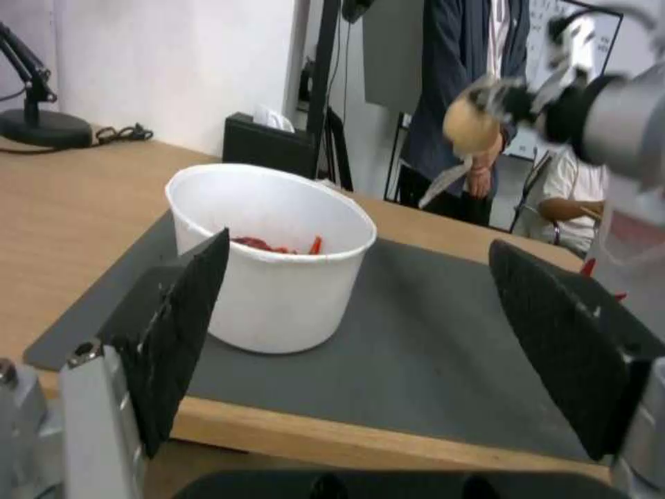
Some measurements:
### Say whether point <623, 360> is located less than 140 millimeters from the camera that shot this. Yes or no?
yes

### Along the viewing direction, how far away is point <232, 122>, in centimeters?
Around 72.8 centimeters.

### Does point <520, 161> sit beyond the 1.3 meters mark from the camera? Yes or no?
yes

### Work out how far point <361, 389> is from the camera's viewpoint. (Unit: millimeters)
328 millimeters or so.

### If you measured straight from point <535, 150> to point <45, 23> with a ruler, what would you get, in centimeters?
I get 324.9 centimeters.

